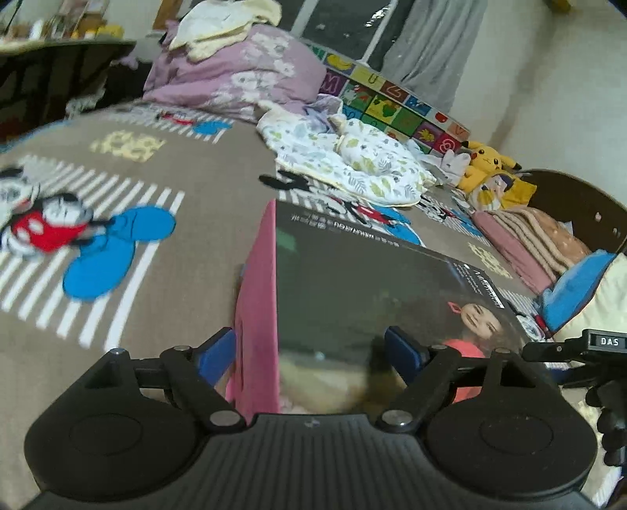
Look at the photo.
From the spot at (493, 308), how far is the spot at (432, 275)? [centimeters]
about 8.8 cm
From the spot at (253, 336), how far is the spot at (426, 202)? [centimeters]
about 101.6 cm
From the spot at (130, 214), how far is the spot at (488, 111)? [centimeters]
about 213.1 cm
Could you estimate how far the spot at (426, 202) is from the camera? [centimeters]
about 103.0 cm
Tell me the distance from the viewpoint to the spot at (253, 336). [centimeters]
about 16.9 cm
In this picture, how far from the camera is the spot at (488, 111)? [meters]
about 1.547 m
